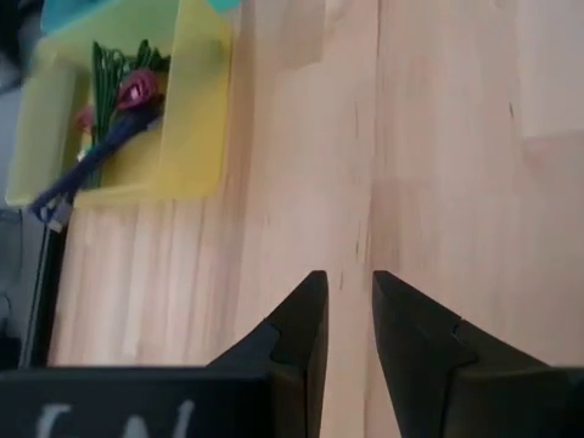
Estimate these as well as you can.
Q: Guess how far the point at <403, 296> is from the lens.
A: 8.7 cm
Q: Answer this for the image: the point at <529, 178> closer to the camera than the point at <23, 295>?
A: yes
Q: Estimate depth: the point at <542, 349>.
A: 19.6 cm
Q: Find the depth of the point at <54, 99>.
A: 47.5 cm
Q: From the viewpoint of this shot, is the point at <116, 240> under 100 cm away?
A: yes
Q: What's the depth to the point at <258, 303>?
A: 30.5 cm
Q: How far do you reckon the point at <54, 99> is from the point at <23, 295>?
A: 229.8 cm
